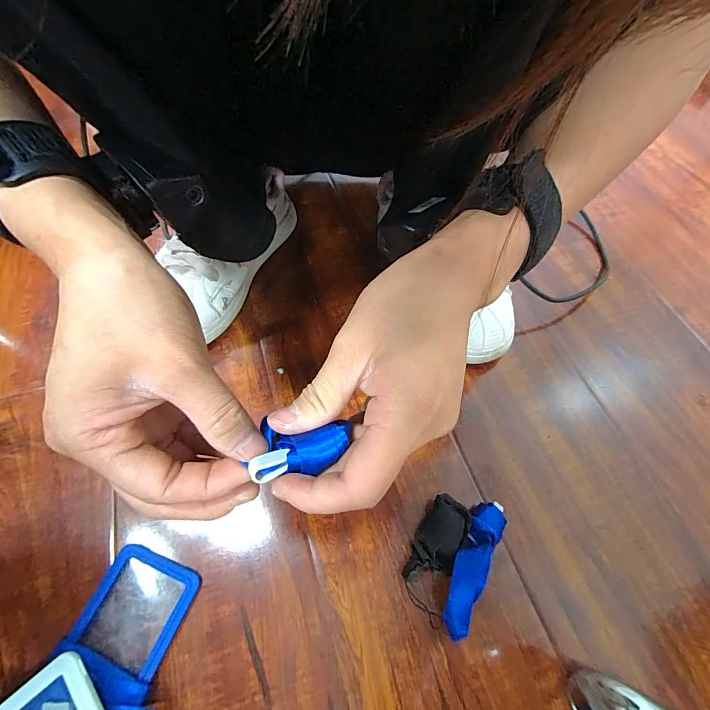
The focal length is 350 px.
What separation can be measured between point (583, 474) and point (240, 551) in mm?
296

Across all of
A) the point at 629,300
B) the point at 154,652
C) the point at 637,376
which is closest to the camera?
the point at 154,652

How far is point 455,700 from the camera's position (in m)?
0.240

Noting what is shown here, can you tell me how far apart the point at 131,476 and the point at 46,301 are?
381 millimetres

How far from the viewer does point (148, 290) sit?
0.140 m

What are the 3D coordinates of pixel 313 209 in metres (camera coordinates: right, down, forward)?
(-0.054, -0.192, 0.467)

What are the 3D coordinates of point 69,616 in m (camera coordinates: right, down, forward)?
(-0.210, 0.192, 0.261)

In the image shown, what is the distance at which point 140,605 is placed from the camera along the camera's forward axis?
10.26 inches

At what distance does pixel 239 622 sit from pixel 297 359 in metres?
0.218

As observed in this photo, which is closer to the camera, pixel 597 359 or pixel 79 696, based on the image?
pixel 79 696

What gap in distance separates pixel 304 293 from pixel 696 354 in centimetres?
42.0

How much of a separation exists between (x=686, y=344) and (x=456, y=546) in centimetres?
33.3

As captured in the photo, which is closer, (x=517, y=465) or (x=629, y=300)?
(x=517, y=465)

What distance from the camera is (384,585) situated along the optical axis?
0.887 feet

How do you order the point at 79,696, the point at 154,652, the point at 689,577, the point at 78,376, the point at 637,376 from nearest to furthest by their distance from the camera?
the point at 78,376, the point at 79,696, the point at 154,652, the point at 689,577, the point at 637,376

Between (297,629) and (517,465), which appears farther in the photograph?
(517,465)

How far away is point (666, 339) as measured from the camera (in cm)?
37.7

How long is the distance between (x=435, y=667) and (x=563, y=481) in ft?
0.577

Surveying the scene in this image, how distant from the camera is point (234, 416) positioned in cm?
14.8

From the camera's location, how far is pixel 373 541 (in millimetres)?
285

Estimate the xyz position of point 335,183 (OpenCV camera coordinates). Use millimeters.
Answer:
(-27, -240, 496)

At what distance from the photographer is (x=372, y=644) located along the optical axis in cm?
25.4

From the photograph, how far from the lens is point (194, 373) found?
14.1cm
